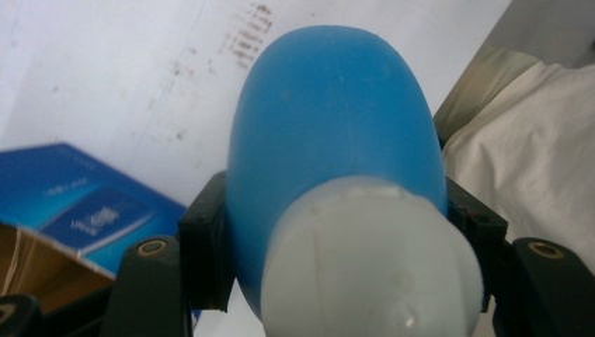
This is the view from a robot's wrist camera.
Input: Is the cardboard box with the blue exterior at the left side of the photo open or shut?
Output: The box is open, with its brown interior visible.
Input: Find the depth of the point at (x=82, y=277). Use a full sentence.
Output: The distance from the camera to the point at (x=82, y=277) is 33.3 centimetres.
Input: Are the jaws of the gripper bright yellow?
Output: No, they are black.
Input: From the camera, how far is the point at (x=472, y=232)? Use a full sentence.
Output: In this image, the depth of the point at (x=472, y=232) is roughly 7.5 centimetres.
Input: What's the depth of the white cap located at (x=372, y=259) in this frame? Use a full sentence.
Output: The camera sees the white cap located at (x=372, y=259) at a depth of 5.0 centimetres.
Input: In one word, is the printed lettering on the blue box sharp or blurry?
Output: Blurry.
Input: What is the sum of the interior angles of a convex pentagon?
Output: The interior angles of a convex pentagon sum to 540 degrees.
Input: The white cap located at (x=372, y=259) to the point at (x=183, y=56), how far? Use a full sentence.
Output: The real-world distance between the white cap located at (x=372, y=259) and the point at (x=183, y=56) is approximately 37.2 centimetres.
